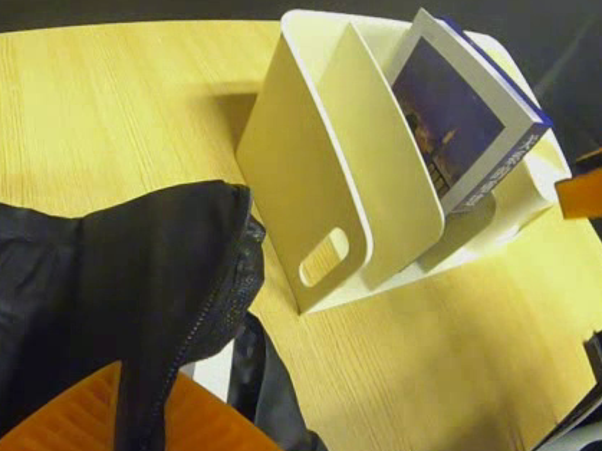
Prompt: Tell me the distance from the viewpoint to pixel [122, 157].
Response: 44 cm

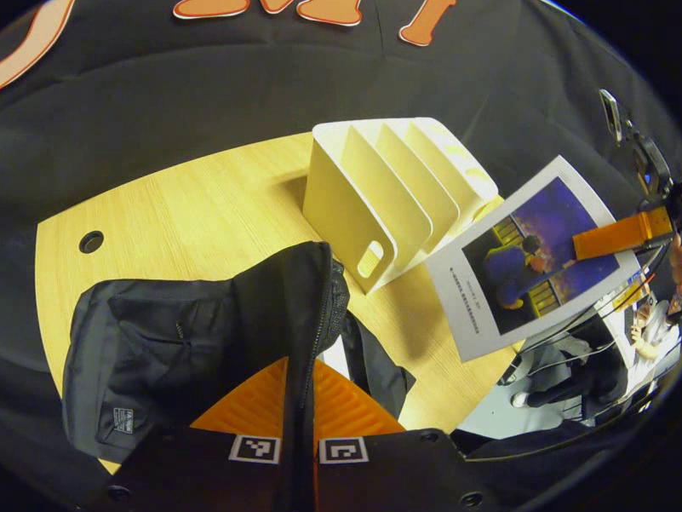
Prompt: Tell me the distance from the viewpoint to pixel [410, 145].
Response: 51 cm

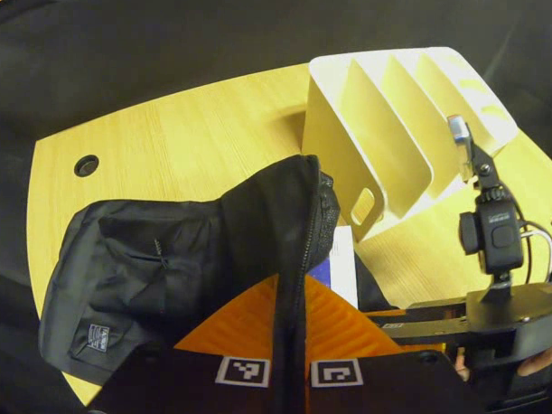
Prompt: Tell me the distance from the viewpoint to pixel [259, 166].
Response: 48 cm

